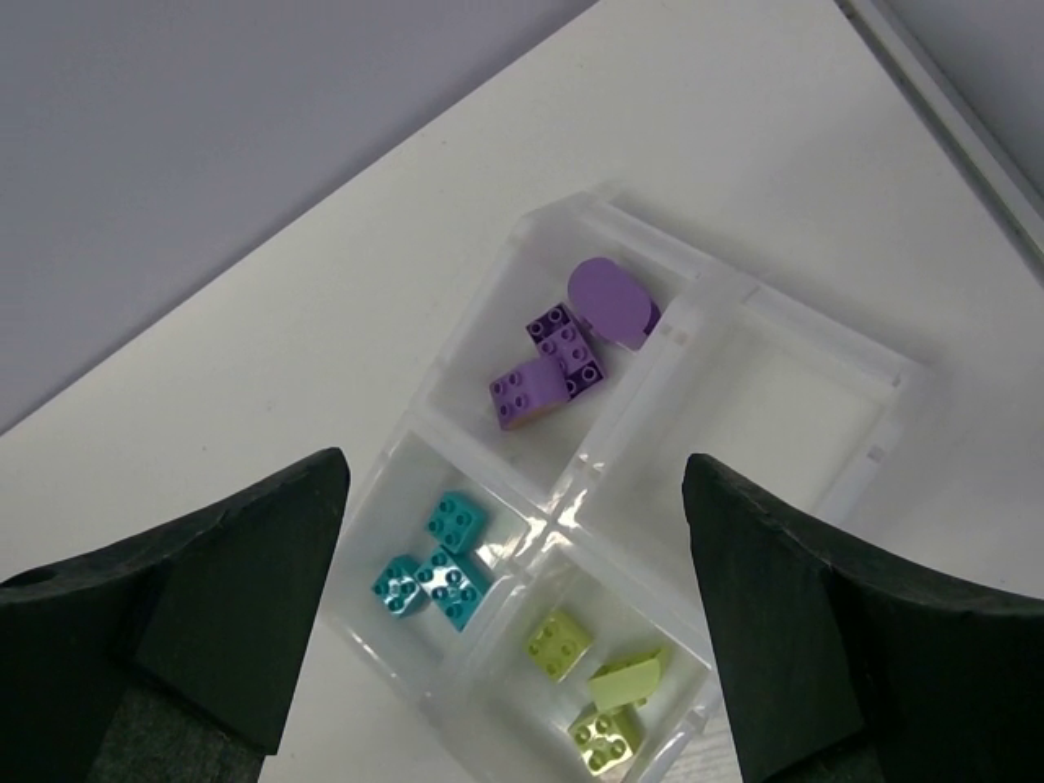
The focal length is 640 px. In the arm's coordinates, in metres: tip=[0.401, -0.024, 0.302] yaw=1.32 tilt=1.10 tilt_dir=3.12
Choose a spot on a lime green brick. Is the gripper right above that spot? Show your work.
Lime green brick: at (607, 738)
Where the gripper would land: (711, 491)
Offset right in the picture ~ -0.064 m
Offset up in the picture ~ -0.149 m
Picture right, in the arm's axes = (cos(yaw), sin(yaw)) = (cos(1.32), sin(1.32)) = (0.248, 0.969)
Picture up, in the arm's axes = (-sin(yaw), cos(yaw)) = (-0.969, 0.248)
Move = offset right * picture right + offset up * picture up = -0.064 * (0.248, 0.969) + (-0.149) * (-0.969, 0.248) = (0.129, -0.099) m
Goal = tip + move = (0.401, -0.024) + (0.129, -0.099) = (0.530, -0.123) m
Distance to move = sqrt(0.129**2 + (-0.099)**2) = 0.163 m
Lined up (within 0.02 m)? 0.163 >= 0.02, so no
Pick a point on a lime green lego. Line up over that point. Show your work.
Lime green lego: at (557, 645)
Where the gripper would land: (711, 491)
Offset right in the picture ~ -0.096 m
Offset up in the picture ~ -0.097 m
Picture right, in the arm's axes = (cos(yaw), sin(yaw)) = (cos(1.32), sin(1.32)) = (0.248, 0.969)
Picture up, in the arm's axes = (-sin(yaw), cos(yaw)) = (-0.969, 0.248)
Move = offset right * picture right + offset up * picture up = -0.096 * (0.248, 0.969) + (-0.097) * (-0.969, 0.248) = (0.070, -0.117) m
Goal = tip + move = (0.401, -0.024) + (0.070, -0.117) = (0.471, -0.141) m
Distance to move = sqrt(0.070**2 + (-0.117)**2) = 0.136 m
Lined up to begin with (within 0.02 m)? 0.136 >= 0.02, so no
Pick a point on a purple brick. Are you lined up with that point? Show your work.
Purple brick: at (530, 390)
Where the gripper would land: (711, 491)
Offset right in the picture ~ -0.106 m
Offset up in the picture ~ 0.065 m
Picture right, in the arm's axes = (cos(yaw), sin(yaw)) = (cos(1.32), sin(1.32)) = (0.248, 0.969)
Picture up, in the arm's axes = (-sin(yaw), cos(yaw)) = (-0.969, 0.248)
Move = offset right * picture right + offset up * picture up = -0.106 * (0.248, 0.969) + 0.065 * (-0.969, 0.248) = (-0.089, -0.087) m
Goal = tip + move = (0.401, -0.024) + (-0.089, -0.087) = (0.312, -0.111) m
Distance to move = sqrt((-0.089)**2 + (-0.087)**2) = 0.124 m
Lined up (within 0.02 m)? 0.124 >= 0.02, so no
